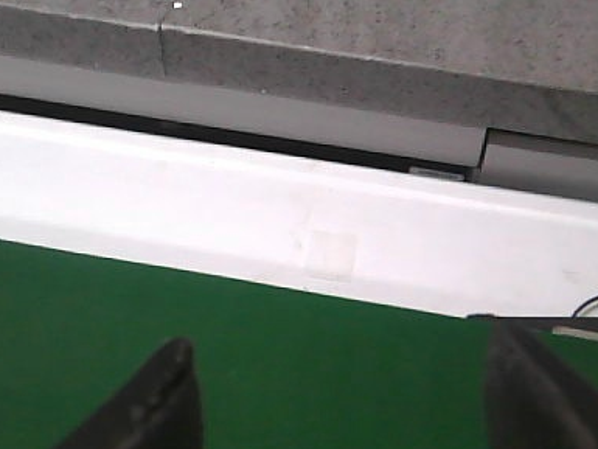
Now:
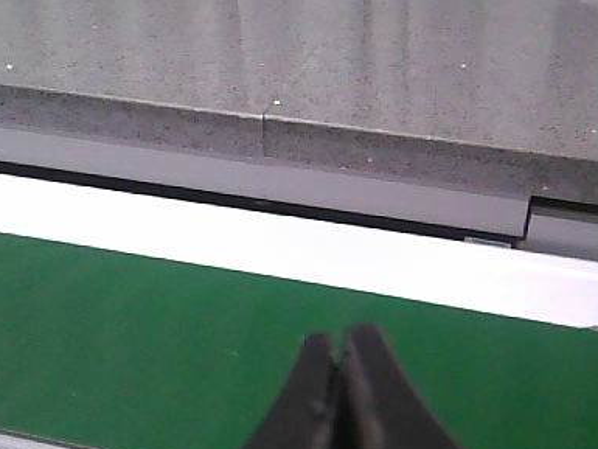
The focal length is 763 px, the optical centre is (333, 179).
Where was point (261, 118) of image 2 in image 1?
[157, 29]
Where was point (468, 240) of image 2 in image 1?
[412, 171]
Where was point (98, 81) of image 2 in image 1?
out of view
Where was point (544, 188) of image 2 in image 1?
[505, 120]
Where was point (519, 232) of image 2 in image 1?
[473, 162]
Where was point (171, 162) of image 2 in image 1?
[51, 76]
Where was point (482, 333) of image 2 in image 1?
[422, 347]
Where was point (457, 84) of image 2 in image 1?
out of view
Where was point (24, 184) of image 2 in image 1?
out of view
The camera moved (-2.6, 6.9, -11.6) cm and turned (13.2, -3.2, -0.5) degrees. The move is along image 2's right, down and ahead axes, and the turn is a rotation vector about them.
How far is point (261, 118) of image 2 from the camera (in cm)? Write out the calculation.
In image 1: (157, 29)
Lens distortion: small
Corrected for the turn = (157, 29) rotated by (-13.2, 3.2, 0.5) degrees = (205, 206)
Shift in y = 206 - 118 = 88 px
Pixels from centre = 206 - 179 = 27 px
Depth = (focal length * move down - pixels from centre * move ahead) / shift = (763 * 6.9 - 27 * (-11.6)) / 88 = (5264.7 - (-313.2)) / 88 = 5577.9 / 88 = 63.4 cm
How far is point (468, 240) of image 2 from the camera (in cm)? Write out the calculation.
In image 1: (412, 171)
Lens distortion: small
Corrected for the turn = (412, 171) rotated by (-13.2, 3.2, 0.5) degrees = (457, 351)
Shift in y = 351 - 240 = 111 px
Pixels from centre = 351 - 179 = 172 px
Depth = (focal length * move down - pixels from centre * move ahead) / shift = (763 * 6.9 - 172 * (-11.6)) / 111 = (5264.7 - (-1995.2)) / 111 = 7259.9 / 111 = 65.4 cm
